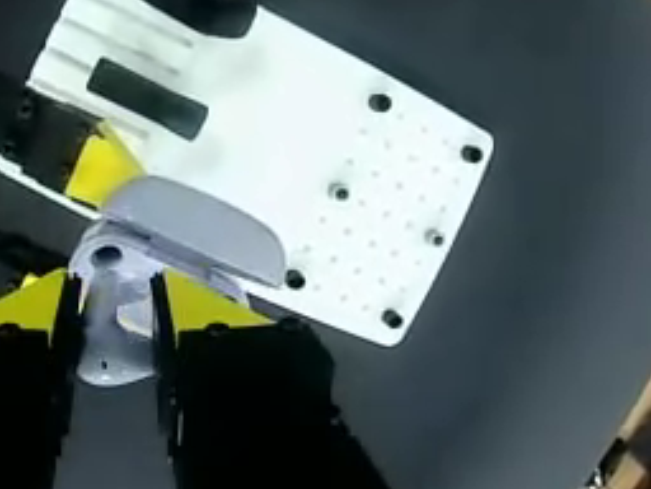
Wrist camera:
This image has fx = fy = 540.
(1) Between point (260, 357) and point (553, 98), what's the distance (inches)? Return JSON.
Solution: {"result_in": 14.7}
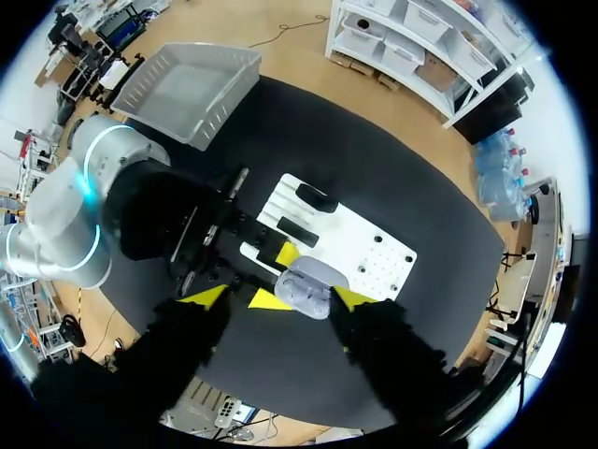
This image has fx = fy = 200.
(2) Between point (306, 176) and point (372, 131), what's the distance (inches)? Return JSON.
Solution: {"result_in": 6.9}
